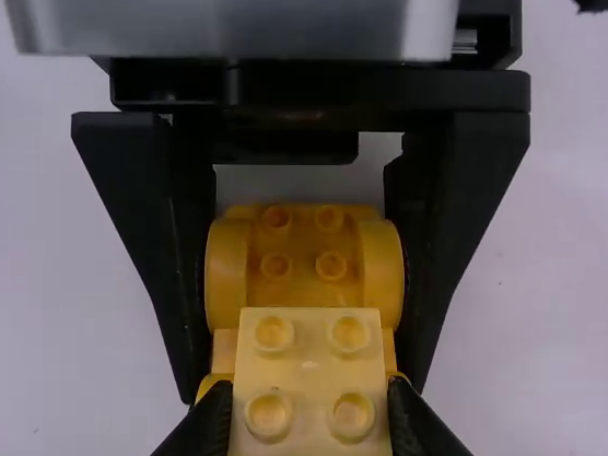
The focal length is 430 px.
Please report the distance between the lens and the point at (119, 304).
about 0.14 m

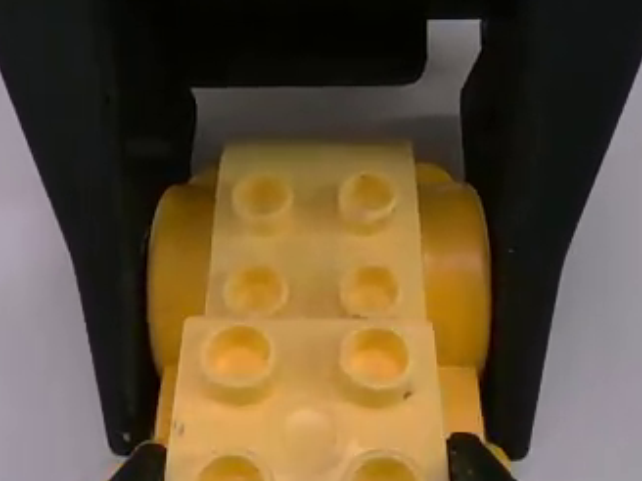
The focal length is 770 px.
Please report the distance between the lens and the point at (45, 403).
about 0.15 m

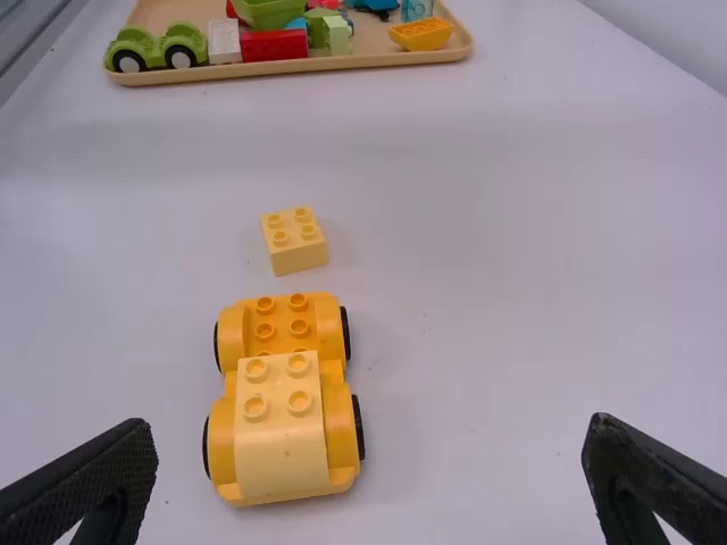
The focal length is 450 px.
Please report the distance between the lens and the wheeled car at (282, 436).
about 0.16 m

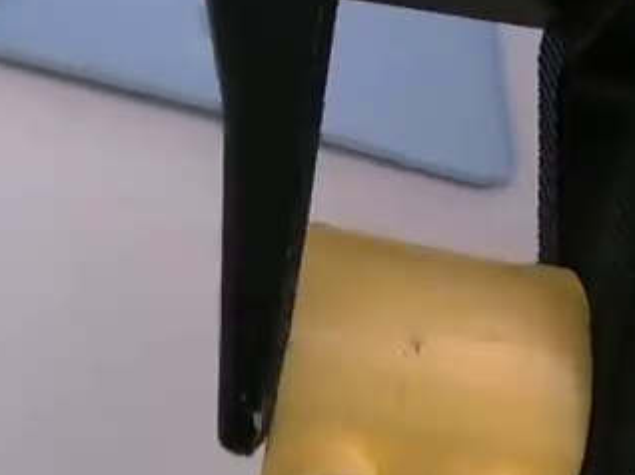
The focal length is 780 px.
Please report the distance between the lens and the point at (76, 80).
about 0.50 m

